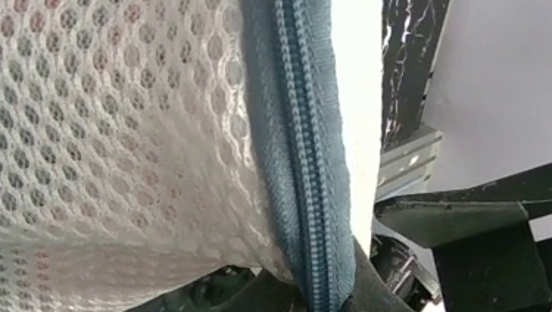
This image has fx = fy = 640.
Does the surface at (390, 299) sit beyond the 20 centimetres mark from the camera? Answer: no
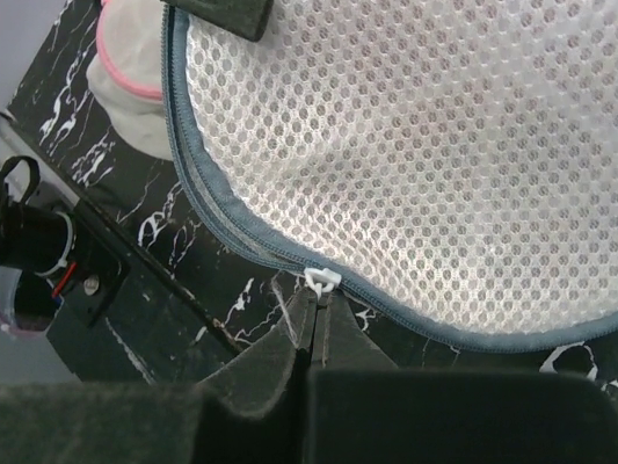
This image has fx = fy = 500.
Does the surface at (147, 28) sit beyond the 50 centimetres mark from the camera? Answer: no
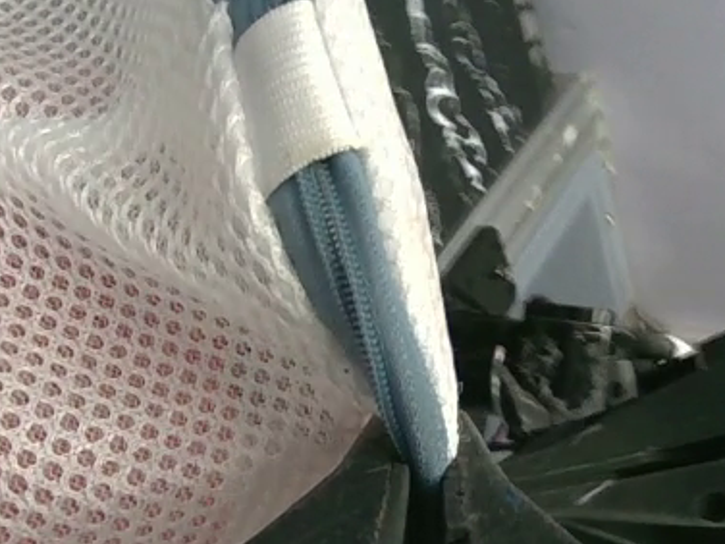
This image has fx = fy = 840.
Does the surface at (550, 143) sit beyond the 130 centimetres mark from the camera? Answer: no
